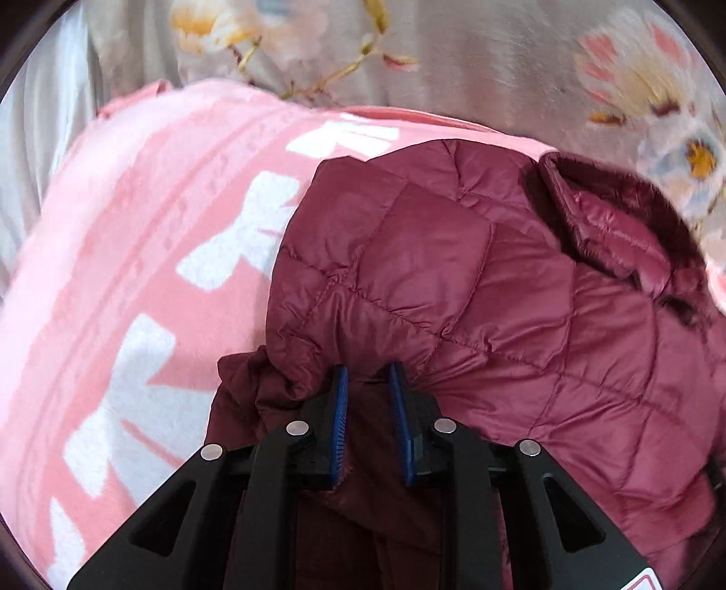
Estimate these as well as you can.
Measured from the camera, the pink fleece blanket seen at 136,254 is 15.9 cm away.
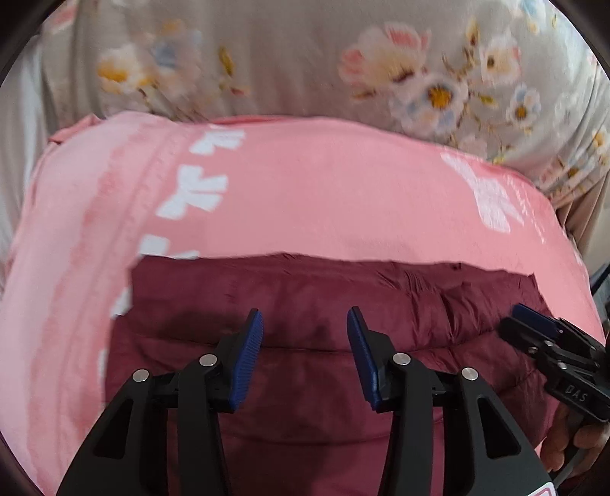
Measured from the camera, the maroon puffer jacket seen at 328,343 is 16.5 cm away.
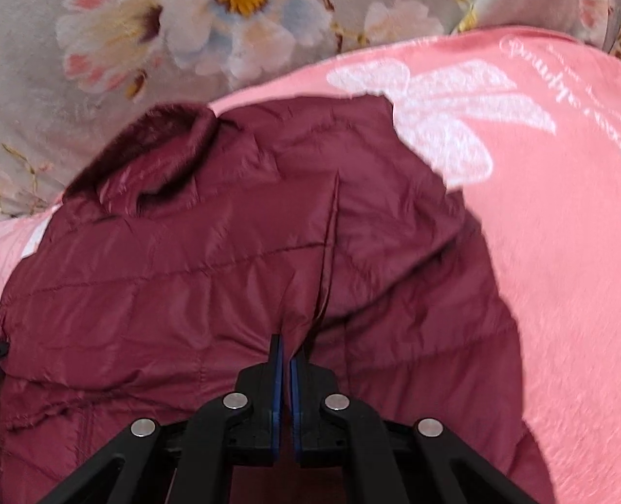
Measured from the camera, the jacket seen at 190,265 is 16.3 cm away.
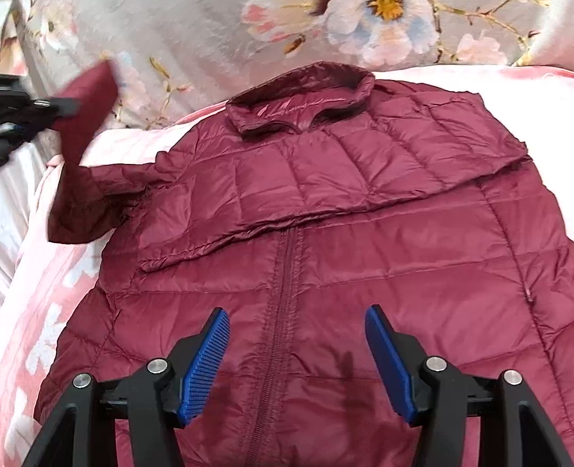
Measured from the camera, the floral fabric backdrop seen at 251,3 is 35.9 cm away.
